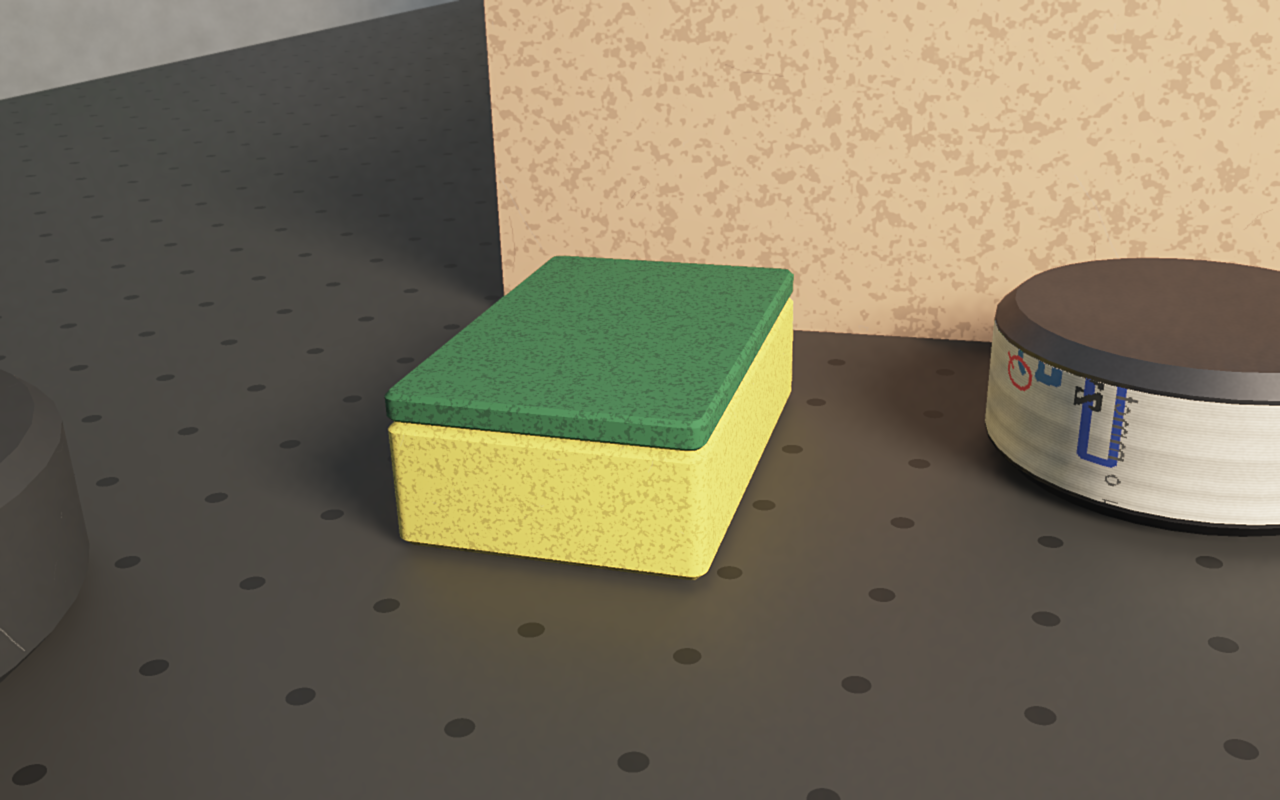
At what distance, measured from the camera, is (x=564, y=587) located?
23.8 cm

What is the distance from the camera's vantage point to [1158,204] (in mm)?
330

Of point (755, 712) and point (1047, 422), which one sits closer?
point (755, 712)

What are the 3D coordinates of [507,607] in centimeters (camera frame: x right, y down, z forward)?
(-2.4, 3.8, 23.2)

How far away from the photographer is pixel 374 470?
0.941 feet

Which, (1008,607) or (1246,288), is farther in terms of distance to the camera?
(1246,288)

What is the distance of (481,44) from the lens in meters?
1.02

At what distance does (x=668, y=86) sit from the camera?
35.0cm

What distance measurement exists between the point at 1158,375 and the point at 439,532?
0.469 ft

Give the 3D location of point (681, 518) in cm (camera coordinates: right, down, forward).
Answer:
(0.8, 2.2, 23.2)

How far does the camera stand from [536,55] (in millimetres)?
356

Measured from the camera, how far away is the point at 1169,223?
33.1 cm

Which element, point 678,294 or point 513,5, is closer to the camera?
point 678,294

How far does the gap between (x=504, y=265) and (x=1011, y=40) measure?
158 millimetres

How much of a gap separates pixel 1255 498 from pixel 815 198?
15.1 cm

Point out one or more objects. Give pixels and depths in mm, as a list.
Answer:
- sponge (597, 415): 229 mm

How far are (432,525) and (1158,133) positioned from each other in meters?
0.21

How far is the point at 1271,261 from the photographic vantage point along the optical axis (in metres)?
0.33
